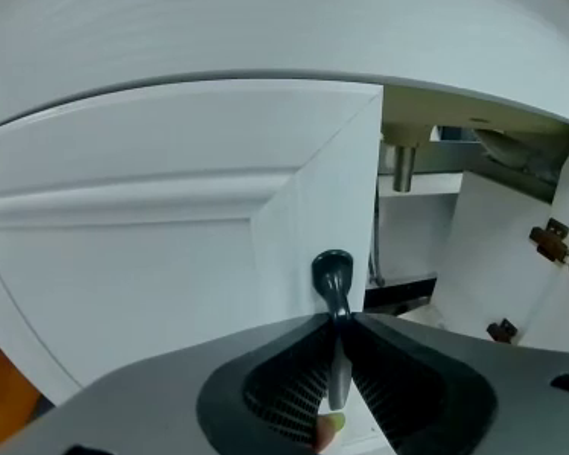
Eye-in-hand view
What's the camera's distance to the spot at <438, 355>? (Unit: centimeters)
5.7 centimeters
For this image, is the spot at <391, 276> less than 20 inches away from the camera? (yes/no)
no
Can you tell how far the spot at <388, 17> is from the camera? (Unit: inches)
2.1 inches
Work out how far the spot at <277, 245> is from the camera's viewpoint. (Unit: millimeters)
103 millimeters
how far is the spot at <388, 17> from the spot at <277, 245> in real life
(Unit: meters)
0.101 meters
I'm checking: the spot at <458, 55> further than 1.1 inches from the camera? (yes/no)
yes
